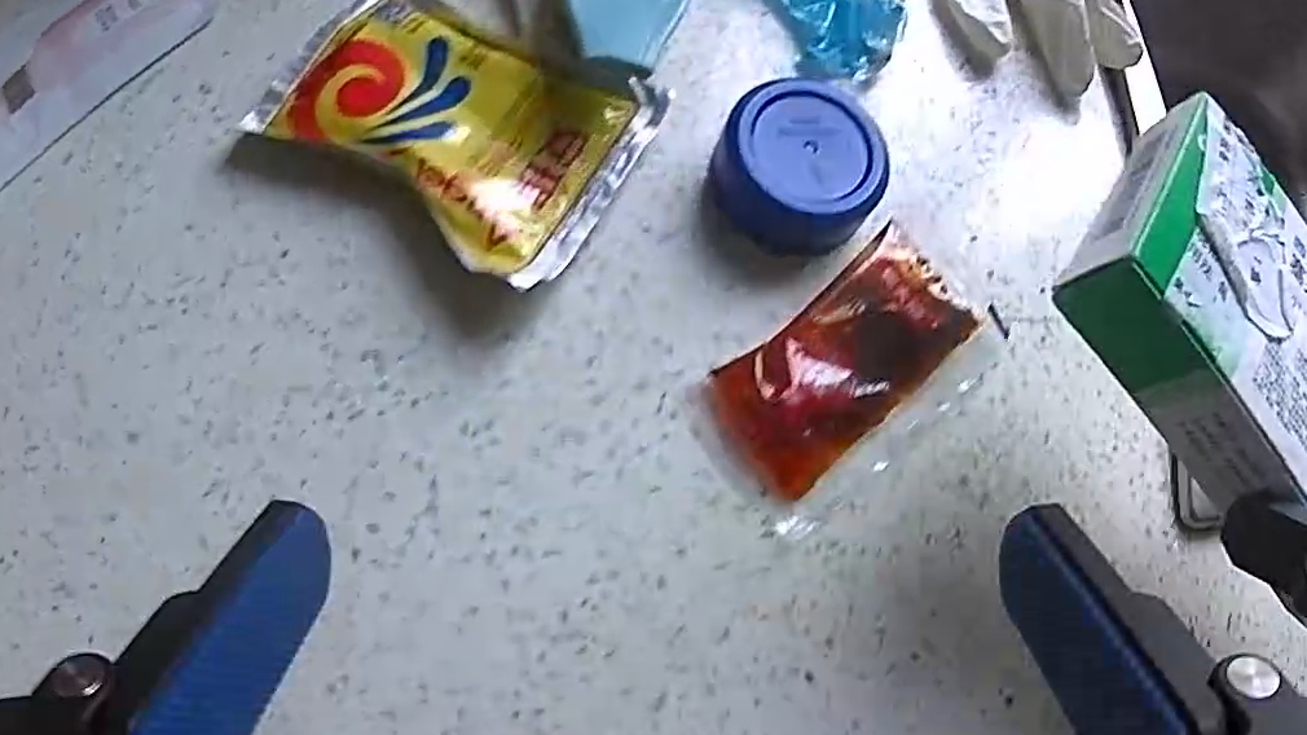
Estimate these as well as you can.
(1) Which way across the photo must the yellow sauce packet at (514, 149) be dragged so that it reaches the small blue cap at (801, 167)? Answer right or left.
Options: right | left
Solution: right
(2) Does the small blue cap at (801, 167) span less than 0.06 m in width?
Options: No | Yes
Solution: Yes
